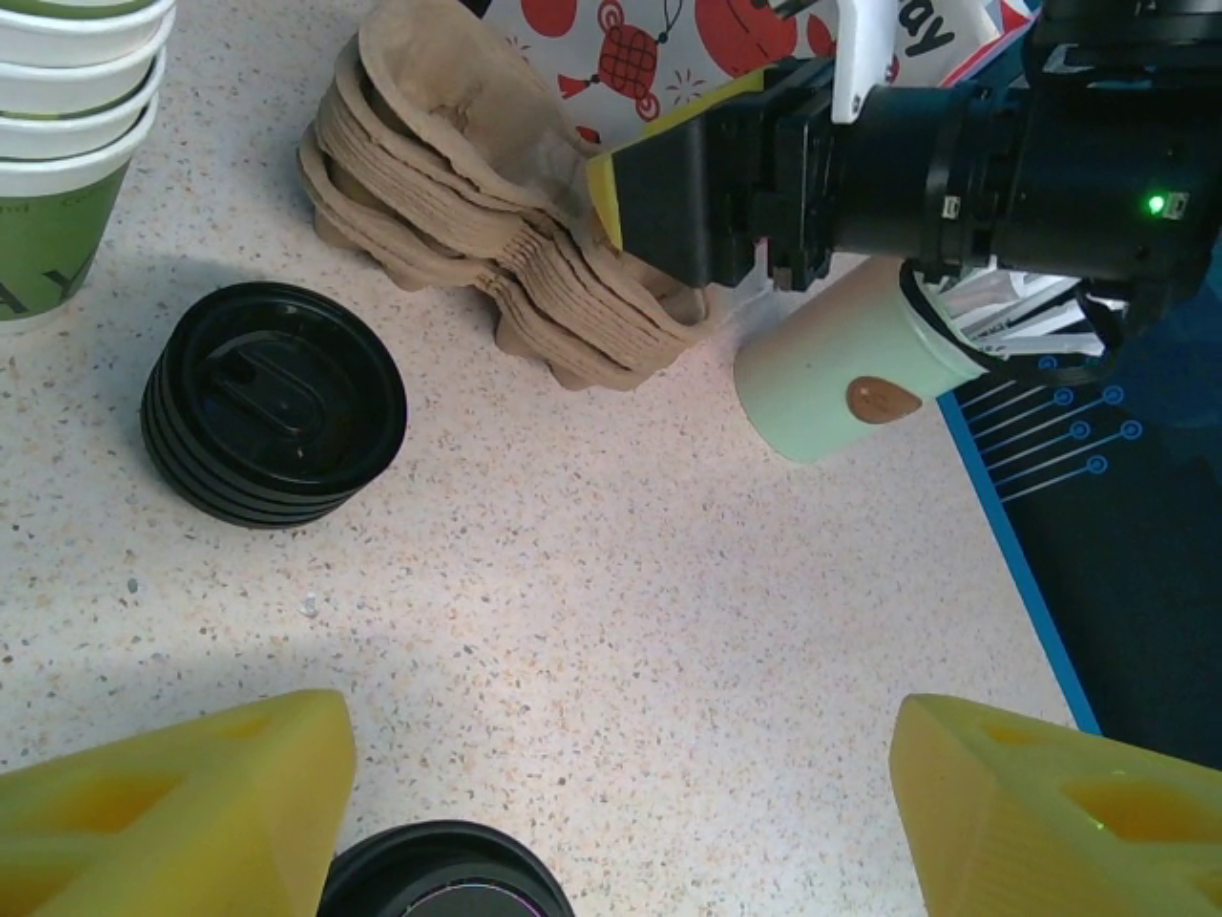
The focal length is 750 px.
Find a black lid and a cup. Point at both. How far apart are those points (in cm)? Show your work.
Black lid: at (273, 411), depth ≈ 28.7 cm
Cup: at (854, 362), depth ≈ 48.4 cm
Offset across the image ≈ 29.3 cm
Depth offset = 48.4 - 28.7 = 19.7 cm
Distance = √(offset across the image² + depth offset²) = √(29.3² + 19.7²) = 35.3 cm
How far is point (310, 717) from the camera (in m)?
0.082
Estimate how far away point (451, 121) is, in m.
0.377
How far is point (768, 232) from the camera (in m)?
0.249
